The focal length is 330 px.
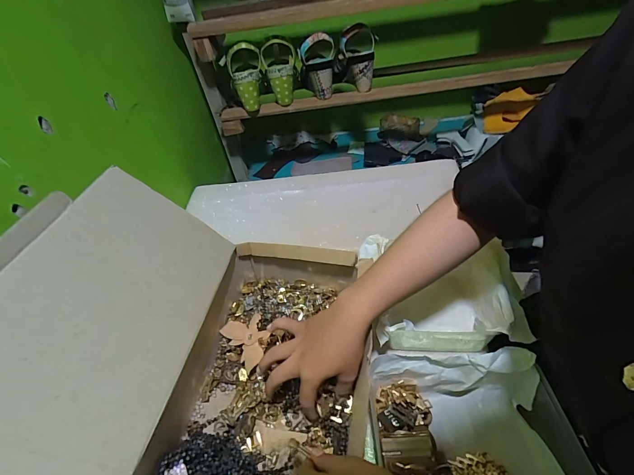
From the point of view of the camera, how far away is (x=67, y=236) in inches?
13.66

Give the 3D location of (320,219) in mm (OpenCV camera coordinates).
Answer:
(8, -38, 687)

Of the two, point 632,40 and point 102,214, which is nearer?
point 632,40

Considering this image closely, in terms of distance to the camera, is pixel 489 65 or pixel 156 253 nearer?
pixel 156 253

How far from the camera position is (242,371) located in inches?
17.75

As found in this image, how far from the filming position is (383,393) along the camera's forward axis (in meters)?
0.390

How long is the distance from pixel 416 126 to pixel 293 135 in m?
0.411

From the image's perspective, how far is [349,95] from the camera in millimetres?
811

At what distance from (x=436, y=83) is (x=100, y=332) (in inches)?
32.52

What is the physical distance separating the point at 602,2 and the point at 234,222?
118.5 centimetres

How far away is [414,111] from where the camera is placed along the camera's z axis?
1159 millimetres

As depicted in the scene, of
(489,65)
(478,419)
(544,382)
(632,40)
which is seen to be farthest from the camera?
(489,65)

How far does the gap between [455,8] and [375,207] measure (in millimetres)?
634

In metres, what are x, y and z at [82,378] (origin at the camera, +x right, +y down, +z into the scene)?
(-0.214, 0.129, 0.303)

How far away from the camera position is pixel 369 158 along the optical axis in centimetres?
104.4

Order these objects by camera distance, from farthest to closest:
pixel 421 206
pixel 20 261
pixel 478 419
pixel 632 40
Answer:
pixel 421 206 → pixel 478 419 → pixel 20 261 → pixel 632 40

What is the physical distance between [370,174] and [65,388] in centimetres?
63.6

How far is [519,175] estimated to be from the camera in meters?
0.302

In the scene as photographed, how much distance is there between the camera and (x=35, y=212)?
0.327m

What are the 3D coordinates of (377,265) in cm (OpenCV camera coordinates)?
(6.8, 3.1, 37.4)

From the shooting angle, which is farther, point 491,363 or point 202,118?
point 202,118

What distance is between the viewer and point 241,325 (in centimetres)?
48.1

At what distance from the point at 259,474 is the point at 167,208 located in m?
0.337
